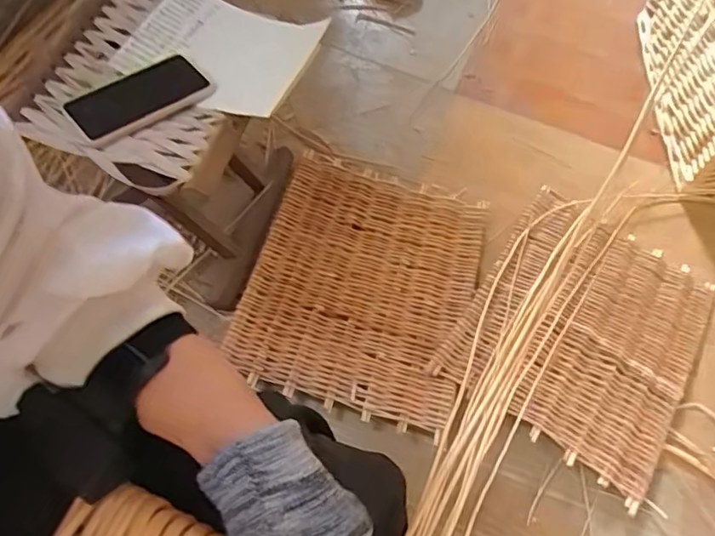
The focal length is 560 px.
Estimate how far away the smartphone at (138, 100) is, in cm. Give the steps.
Edges: (77, 127), (201, 73)
Physical span across the view ≈ 16.0 cm
Span in pixels = √((201 − 77)² + (127 − 73)²) = 135 px
Depth = focal length × physical span ÷ span in pixels = 560 × 16.0 ÷ 135 = 66.4 cm
